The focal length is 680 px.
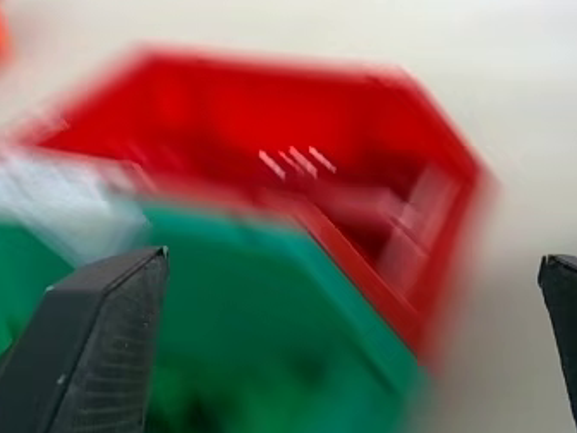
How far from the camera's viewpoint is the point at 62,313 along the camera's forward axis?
0.239ft

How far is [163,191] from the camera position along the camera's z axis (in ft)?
0.751

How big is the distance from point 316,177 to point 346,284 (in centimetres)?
12.8

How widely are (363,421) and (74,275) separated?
13.4cm

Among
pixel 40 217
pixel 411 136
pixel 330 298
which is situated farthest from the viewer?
pixel 411 136

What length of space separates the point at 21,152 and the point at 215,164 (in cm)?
9.5

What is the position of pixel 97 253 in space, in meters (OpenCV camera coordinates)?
(-0.066, 0.013, 0.235)

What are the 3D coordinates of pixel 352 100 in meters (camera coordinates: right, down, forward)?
(0.029, -0.052, 0.308)

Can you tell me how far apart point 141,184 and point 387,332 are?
0.097m

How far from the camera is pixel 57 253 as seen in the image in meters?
0.244

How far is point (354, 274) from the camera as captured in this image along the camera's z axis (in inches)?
8.19

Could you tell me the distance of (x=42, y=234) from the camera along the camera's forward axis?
241 millimetres

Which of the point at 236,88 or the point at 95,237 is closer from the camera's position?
the point at 95,237

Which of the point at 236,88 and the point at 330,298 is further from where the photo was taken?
the point at 236,88

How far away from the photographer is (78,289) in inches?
3.04

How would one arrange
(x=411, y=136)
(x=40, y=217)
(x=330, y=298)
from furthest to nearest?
1. (x=411, y=136)
2. (x=40, y=217)
3. (x=330, y=298)

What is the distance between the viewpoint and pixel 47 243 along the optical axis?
0.242 meters

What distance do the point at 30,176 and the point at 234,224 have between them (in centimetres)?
9.0

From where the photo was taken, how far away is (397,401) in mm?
209

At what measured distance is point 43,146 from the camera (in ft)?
0.960

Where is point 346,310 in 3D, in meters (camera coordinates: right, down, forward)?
(0.017, 0.028, 0.201)
